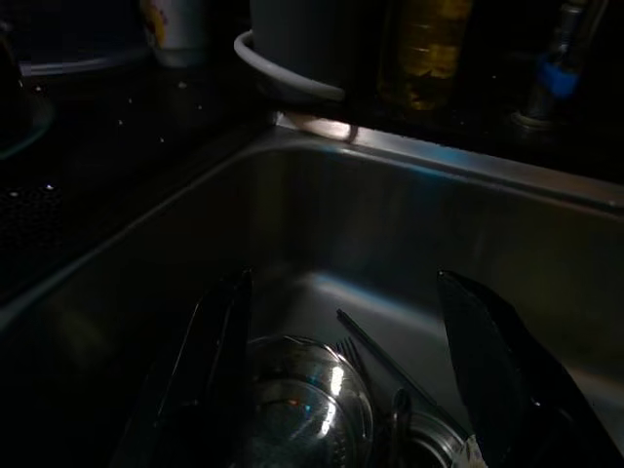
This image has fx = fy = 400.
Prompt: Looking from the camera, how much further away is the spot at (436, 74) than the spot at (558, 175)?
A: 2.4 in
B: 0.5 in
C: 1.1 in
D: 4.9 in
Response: A

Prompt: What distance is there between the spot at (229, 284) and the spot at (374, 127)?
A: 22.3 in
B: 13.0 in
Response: B

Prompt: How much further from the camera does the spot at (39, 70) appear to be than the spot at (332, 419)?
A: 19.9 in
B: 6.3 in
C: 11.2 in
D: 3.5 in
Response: D

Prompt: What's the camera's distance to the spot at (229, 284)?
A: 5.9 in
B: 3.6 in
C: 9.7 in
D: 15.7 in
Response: B

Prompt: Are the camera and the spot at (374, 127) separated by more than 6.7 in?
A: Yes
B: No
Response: A

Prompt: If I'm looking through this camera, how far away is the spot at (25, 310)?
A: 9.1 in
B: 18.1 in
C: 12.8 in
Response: A

